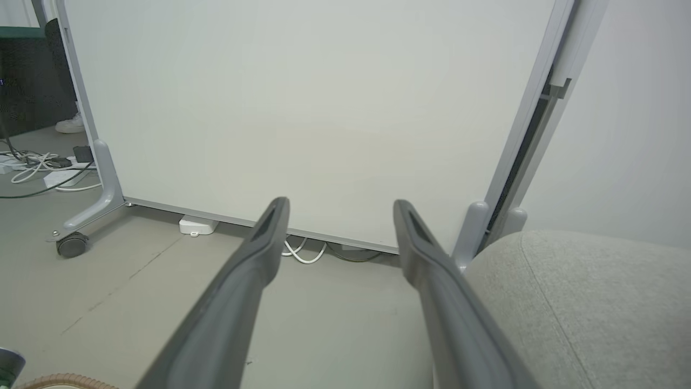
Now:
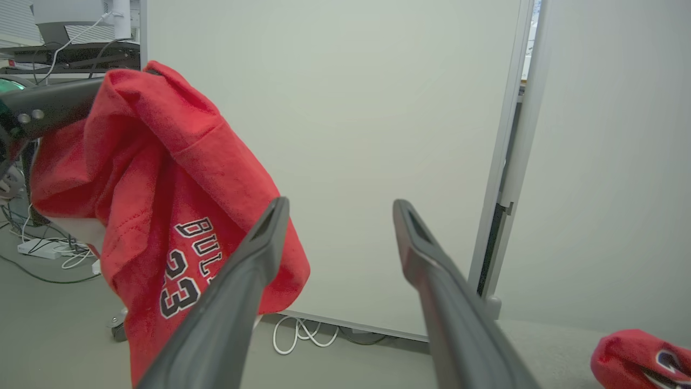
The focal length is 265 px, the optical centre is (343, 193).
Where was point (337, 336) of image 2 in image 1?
[324, 252]
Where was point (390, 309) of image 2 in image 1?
[387, 223]
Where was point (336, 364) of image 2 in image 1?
[322, 283]
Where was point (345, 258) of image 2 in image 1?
[333, 160]
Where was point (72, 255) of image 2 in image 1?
[24, 169]
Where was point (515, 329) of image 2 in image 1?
[579, 241]
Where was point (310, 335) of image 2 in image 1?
[292, 251]
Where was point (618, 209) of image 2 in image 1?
out of view
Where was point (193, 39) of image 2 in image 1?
out of view
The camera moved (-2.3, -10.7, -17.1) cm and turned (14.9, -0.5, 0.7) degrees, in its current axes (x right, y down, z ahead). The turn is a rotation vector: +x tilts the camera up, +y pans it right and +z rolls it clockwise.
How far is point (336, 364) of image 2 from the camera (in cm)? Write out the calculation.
Same point in image 1: (322, 283)
Lens distortion: small
With the camera's turn undone = (322, 283) rotated by (-14.9, 0.5, -0.7) degrees = (323, 370)
Parallax in x = 323 - 336 = -13 px
Pixels from centre = 323 - 343 = -20 px
Depth = (focal length · move right - pixels from centre · move ahead) / parallax = (265 · (-2.3) - (-20) · (-17.1)) / (-13) = (-609.5 - 342) / (-13) = -951.5 / (-13) = 73.2 cm
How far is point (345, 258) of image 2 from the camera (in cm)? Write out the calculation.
Same point in image 1: (333, 160)
Lens distortion: small
With the camera's turn undone = (333, 160) rotated by (-14.9, 0.5, -0.7) degrees = (335, 229)
Parallax in y = 229 - 258 = -29 px
Pixels from centre = 229 - 193 = 36 px
Depth = (focal length · move down - pixels from centre · move ahead) / parallax = (265 · (-10.7) - 36 · (-17.1)) / (-29) = (-2835.5 - (-615.6)) / (-29) = -2219.9 / (-29) = 76.5 cm
